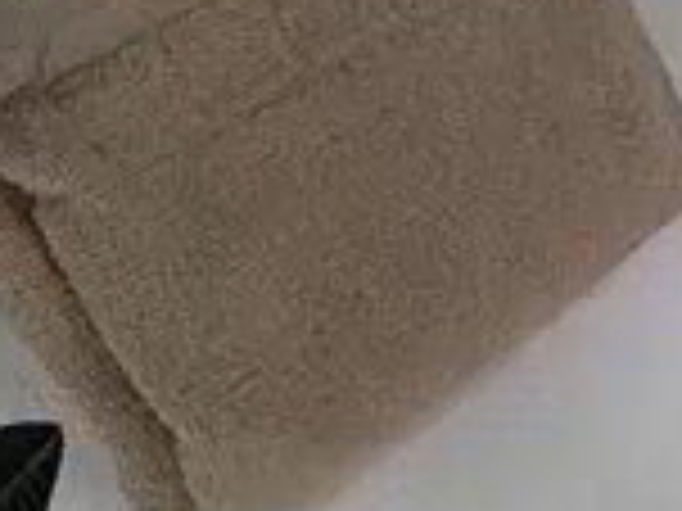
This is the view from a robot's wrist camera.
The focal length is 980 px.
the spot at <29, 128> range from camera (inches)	9
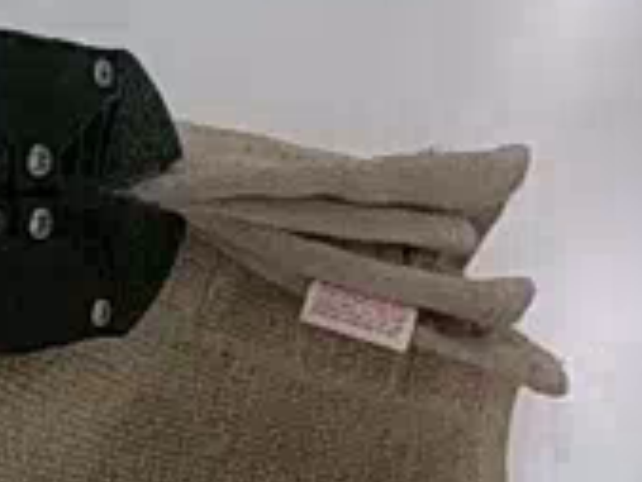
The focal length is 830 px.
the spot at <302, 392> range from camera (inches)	10
